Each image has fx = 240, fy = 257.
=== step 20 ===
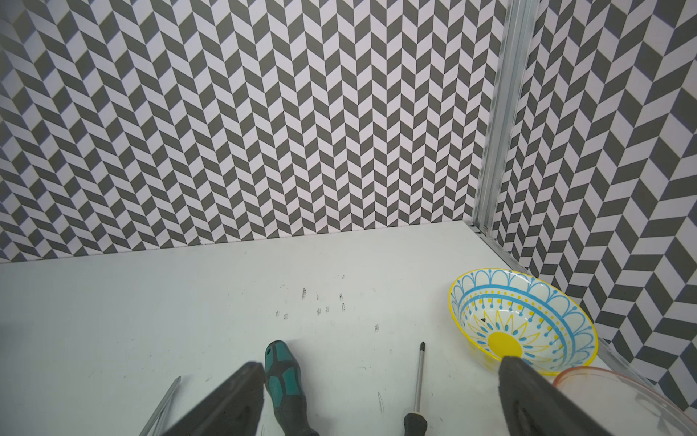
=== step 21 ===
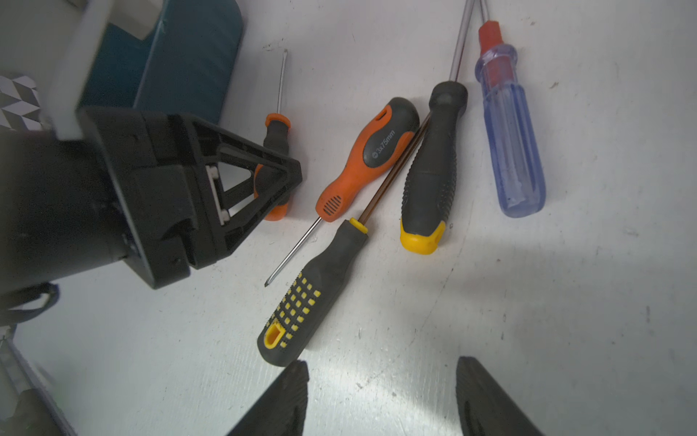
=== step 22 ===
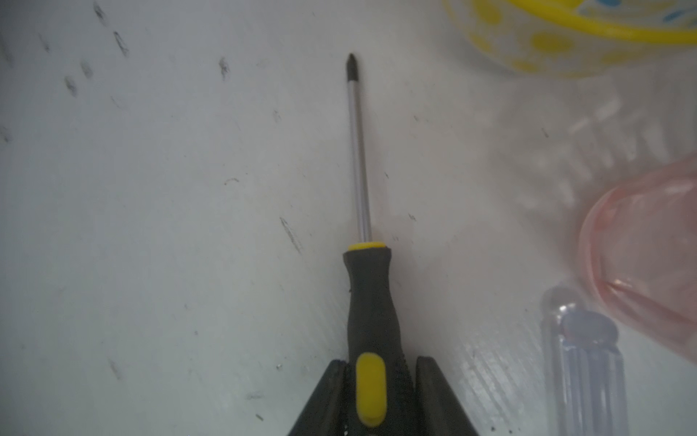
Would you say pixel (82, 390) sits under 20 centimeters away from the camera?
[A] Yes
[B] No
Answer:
[A] Yes
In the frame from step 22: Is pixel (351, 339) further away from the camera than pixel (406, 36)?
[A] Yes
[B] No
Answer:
[B] No
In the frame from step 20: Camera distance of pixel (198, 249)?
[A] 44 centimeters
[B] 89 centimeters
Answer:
[A] 44 centimeters
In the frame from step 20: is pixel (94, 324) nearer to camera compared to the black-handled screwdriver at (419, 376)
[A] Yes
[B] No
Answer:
[B] No
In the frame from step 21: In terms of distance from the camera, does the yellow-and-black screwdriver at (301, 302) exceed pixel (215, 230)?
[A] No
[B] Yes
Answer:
[B] Yes
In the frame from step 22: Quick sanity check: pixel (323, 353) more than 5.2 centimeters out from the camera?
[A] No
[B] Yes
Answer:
[B] Yes
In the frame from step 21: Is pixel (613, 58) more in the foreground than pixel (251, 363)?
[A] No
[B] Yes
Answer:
[B] Yes
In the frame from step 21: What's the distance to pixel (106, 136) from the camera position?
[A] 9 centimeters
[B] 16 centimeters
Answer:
[A] 9 centimeters
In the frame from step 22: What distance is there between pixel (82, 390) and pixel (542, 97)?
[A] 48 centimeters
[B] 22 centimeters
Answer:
[B] 22 centimeters
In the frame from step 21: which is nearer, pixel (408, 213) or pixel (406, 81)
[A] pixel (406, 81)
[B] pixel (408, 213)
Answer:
[B] pixel (408, 213)
